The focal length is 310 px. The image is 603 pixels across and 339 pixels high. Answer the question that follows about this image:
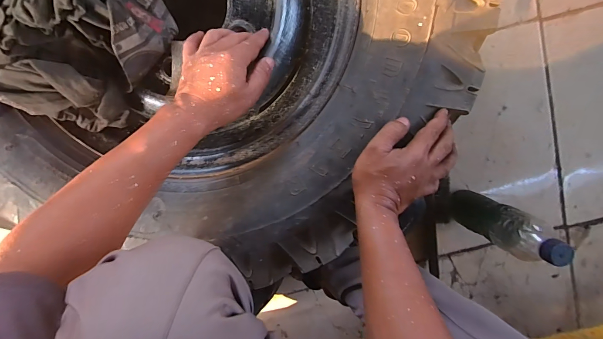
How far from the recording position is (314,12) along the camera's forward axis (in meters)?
0.44

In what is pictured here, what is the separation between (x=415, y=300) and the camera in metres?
0.30

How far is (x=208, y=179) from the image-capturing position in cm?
41.4

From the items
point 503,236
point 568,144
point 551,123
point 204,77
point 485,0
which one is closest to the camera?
point 204,77

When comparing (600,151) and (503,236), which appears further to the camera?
(600,151)

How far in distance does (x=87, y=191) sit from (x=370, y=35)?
34.8 centimetres

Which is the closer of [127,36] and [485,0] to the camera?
[127,36]

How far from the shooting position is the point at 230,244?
39.8 centimetres

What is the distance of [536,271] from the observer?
2.162ft

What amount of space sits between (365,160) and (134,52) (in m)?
0.30

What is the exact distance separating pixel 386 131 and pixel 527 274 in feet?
1.78

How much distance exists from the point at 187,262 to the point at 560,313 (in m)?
0.82

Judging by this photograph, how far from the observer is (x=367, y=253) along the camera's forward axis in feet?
1.12

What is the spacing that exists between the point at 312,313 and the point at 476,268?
352mm

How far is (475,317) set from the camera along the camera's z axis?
394 millimetres

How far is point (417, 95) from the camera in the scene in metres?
0.38

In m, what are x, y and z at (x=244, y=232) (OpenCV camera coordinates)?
(-0.074, 0.080, 0.397)

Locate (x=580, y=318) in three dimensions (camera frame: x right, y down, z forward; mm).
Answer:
(583, 312, 678)

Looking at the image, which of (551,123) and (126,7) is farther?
(551,123)

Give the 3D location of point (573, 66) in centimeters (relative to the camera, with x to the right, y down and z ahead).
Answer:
(53.1, -20.2, 63.7)

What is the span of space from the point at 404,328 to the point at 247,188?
234 millimetres

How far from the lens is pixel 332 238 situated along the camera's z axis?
0.43 metres

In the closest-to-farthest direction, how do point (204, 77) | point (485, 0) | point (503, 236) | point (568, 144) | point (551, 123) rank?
1. point (204, 77)
2. point (485, 0)
3. point (503, 236)
4. point (551, 123)
5. point (568, 144)
